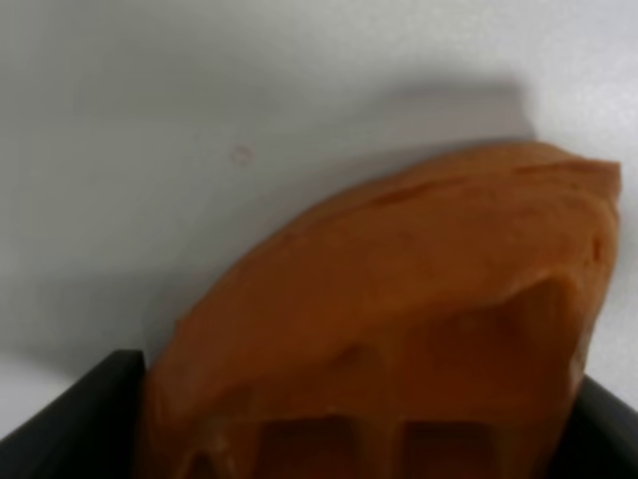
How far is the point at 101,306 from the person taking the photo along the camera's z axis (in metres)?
0.11

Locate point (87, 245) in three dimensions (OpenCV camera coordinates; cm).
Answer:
(-4.1, 0.1, 10.7)

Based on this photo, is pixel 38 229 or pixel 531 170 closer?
pixel 531 170

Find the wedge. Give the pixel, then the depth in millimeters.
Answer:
[399, 328], 75 millimeters

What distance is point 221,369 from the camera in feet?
0.26

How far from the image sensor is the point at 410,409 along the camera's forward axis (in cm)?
7.9

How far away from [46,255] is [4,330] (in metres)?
0.02

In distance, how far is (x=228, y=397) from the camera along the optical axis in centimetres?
8.0

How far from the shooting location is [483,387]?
0.256 feet

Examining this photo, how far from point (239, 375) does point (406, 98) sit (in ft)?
0.16

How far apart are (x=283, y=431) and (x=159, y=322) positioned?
0.130 feet

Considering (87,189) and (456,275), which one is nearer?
(456,275)

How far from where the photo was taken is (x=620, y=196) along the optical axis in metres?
0.10

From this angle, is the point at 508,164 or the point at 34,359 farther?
the point at 34,359

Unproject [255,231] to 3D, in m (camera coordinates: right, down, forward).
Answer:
(-0.011, -0.002, 0.104)

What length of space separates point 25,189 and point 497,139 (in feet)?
0.26

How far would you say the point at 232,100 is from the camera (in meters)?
0.09

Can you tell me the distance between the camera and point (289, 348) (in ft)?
0.25
